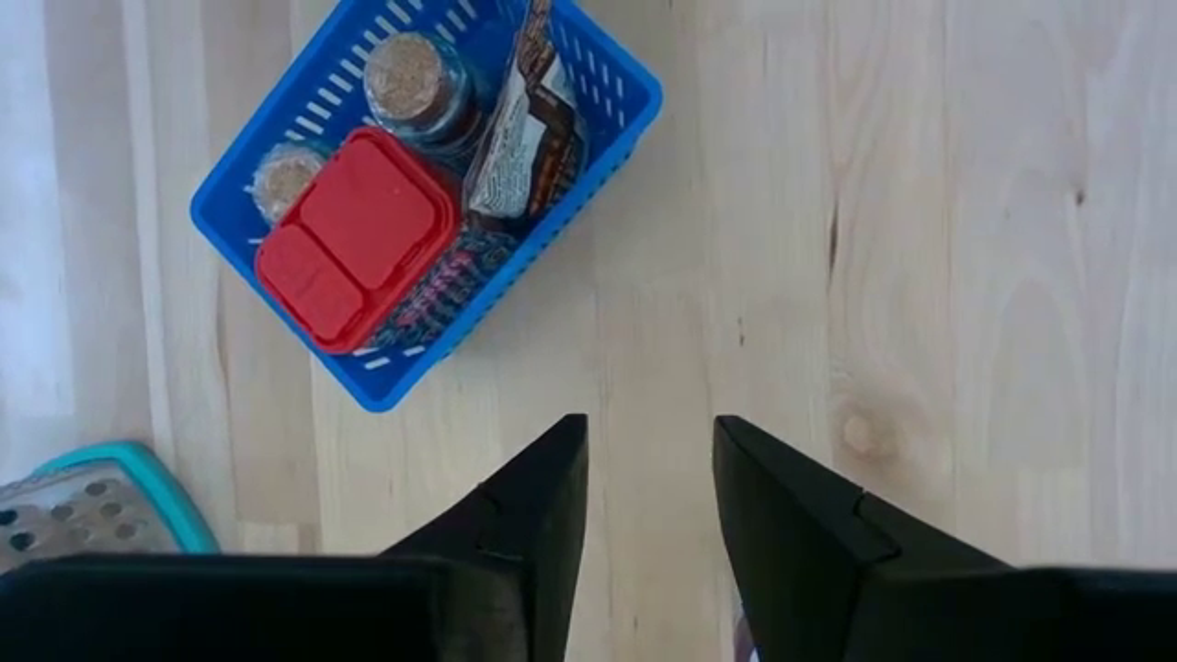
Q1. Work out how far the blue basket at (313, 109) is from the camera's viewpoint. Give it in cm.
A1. The camera is 22.8 centimetres from the blue basket at (313, 109).

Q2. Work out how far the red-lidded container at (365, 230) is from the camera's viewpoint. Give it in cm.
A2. The camera is 18.3 centimetres from the red-lidded container at (365, 230).

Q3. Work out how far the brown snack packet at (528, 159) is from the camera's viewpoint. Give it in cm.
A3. The camera is 20.9 centimetres from the brown snack packet at (528, 159).

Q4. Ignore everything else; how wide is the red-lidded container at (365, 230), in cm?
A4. 4.6 centimetres, roughly.

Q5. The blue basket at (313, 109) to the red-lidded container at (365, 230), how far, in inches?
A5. Approximately 3.2 inches.

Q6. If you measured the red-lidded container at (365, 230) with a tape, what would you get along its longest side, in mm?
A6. It's about 66 millimetres long.

